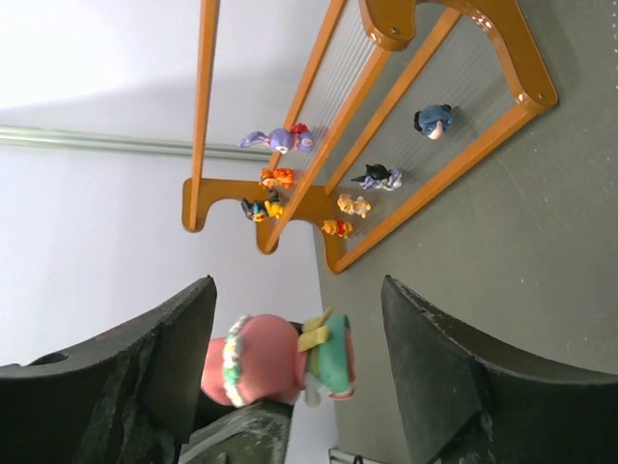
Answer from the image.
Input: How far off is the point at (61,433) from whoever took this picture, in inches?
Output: About 2.2 inches.
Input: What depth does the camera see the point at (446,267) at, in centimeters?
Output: Around 46.2 centimeters.
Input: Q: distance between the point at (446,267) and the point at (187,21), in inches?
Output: About 23.7 inches apart.
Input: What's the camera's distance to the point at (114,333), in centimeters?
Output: The point at (114,333) sits about 8.9 centimeters away.
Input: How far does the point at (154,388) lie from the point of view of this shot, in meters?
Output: It's 0.087 meters away.
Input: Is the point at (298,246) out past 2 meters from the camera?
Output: no
